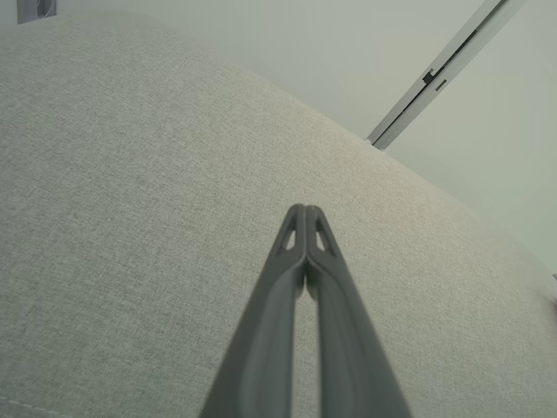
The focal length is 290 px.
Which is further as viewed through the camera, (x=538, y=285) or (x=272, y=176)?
(x=538, y=285)

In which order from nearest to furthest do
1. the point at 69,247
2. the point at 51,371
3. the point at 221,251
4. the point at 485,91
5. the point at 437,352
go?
the point at 51,371 < the point at 69,247 < the point at 221,251 < the point at 437,352 < the point at 485,91

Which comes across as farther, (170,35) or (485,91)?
(485,91)

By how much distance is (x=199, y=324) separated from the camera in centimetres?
19.6

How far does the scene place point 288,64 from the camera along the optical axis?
0.77 m

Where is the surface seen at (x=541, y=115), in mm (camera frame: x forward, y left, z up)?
(725, -747, 265)

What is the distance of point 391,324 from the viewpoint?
26.2 centimetres

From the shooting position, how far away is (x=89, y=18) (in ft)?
1.18

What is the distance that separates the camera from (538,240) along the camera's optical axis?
99.8 cm

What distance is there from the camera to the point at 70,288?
0.18m

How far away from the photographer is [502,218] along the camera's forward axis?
968 mm

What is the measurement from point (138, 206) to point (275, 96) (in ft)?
0.97

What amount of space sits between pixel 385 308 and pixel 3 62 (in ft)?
1.37

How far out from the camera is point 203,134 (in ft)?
0.97

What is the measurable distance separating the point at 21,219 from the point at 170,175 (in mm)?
102

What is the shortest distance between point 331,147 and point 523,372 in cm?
37.3

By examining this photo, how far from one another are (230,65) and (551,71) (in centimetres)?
82.4

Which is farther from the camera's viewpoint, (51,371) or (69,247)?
(69,247)

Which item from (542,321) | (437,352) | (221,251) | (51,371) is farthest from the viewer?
(542,321)

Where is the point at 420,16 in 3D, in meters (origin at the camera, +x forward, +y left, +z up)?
(0.638, -0.346, 0.468)

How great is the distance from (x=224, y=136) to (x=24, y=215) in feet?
0.60

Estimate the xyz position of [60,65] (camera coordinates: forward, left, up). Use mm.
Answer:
(272, 211, 138)

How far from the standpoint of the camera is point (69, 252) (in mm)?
185
